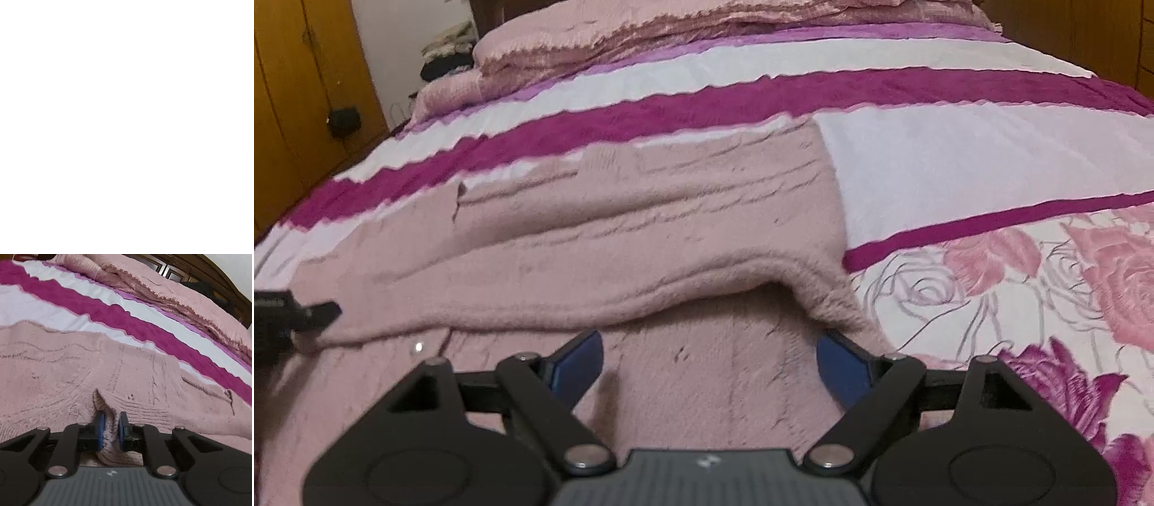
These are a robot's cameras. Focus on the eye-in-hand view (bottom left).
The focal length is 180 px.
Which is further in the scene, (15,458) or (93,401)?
(93,401)

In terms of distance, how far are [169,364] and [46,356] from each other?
0.20 meters

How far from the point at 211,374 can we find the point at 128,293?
0.63 metres

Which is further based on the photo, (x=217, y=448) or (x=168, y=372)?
(x=168, y=372)

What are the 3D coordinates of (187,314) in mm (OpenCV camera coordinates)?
(329, -342, 898)

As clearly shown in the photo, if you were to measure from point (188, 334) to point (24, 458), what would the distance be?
702mm

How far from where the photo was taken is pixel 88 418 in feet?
0.50

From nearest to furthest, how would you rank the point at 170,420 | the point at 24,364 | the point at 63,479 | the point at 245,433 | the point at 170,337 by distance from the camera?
the point at 63,479 < the point at 24,364 < the point at 170,420 < the point at 245,433 < the point at 170,337

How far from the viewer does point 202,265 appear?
154.2 cm

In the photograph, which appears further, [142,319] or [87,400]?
[142,319]

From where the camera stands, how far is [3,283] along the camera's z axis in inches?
12.31

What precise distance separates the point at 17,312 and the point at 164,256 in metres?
1.85

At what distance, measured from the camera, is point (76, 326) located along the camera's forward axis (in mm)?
283

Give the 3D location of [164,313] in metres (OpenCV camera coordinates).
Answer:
(0.173, -0.294, 0.777)

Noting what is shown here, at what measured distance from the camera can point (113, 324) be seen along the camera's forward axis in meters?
0.37

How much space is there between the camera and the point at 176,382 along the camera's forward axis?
0.27 meters

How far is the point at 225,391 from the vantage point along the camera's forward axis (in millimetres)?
350

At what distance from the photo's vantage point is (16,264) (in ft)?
1.48

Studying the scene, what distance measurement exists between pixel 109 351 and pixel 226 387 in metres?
0.32

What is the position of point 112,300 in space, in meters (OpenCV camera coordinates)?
(-0.041, -0.259, 0.561)

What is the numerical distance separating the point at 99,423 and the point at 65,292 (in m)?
0.43

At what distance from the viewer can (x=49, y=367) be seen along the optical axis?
170 mm

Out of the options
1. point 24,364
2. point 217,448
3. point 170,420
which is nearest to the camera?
point 217,448
